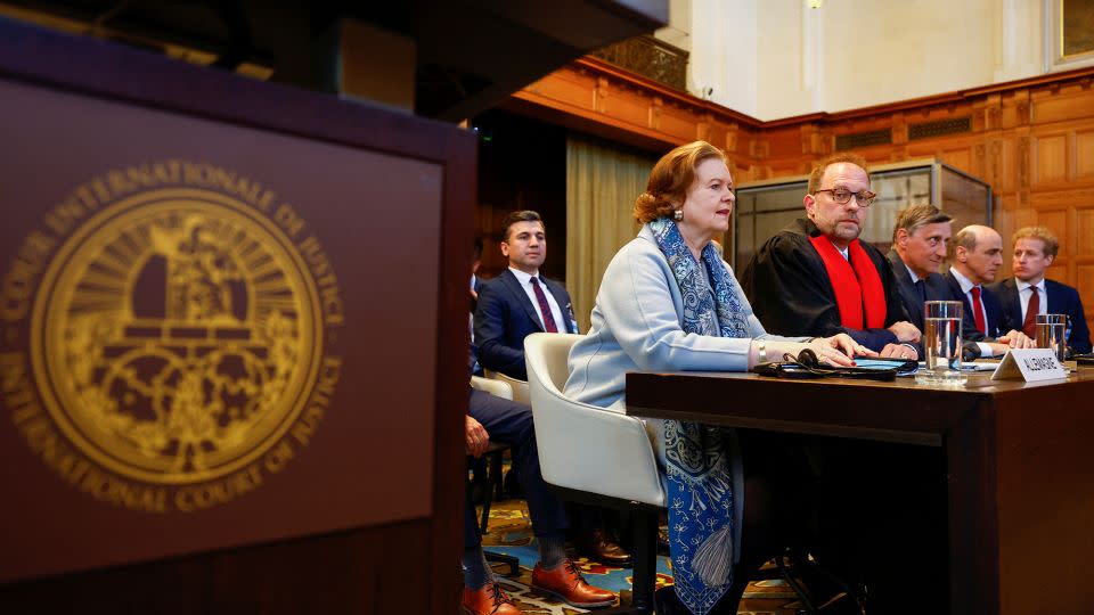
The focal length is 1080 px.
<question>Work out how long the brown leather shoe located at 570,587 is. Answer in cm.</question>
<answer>Roughly 24 cm.</answer>
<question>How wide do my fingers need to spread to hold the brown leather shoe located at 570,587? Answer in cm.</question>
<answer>10 cm wide.</answer>
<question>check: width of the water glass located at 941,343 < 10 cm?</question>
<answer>yes</answer>
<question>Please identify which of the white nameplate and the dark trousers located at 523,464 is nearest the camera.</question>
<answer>The white nameplate sits closer.</answer>
